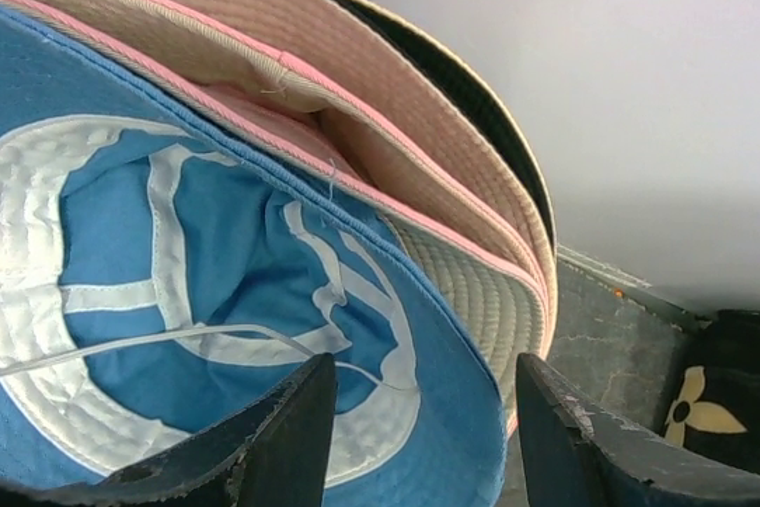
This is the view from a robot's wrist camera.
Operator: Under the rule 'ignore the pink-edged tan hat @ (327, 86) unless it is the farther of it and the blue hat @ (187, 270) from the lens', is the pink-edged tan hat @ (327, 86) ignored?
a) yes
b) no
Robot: a
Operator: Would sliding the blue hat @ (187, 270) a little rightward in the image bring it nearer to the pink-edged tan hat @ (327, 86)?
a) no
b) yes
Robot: b
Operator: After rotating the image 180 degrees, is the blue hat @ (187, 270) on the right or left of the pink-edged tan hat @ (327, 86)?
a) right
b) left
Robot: a
